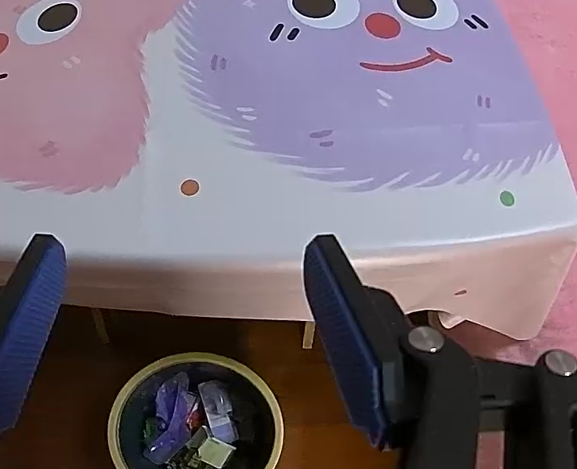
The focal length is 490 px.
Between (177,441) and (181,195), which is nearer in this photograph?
(181,195)

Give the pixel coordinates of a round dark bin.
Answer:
(263, 455)

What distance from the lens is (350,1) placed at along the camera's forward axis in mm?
438

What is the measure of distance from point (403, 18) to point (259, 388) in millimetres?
503

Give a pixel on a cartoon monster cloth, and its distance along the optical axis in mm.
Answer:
(168, 89), 392 mm

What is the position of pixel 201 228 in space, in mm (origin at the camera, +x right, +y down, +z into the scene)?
(-62, -4, 353)

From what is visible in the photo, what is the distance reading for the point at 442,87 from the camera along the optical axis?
1.334 ft

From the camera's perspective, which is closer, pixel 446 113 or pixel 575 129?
pixel 446 113

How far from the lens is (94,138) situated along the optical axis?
0.372m

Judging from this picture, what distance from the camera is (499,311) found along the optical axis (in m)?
0.449

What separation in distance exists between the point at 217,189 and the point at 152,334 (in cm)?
67.6

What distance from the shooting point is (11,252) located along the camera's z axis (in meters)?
0.335

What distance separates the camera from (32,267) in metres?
0.109

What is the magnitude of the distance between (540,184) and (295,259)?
215mm

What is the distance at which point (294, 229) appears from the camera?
358 mm

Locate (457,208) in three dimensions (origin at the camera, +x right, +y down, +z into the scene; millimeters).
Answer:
(132, -15, 371)

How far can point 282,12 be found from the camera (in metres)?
0.426

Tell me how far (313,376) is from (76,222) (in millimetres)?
706
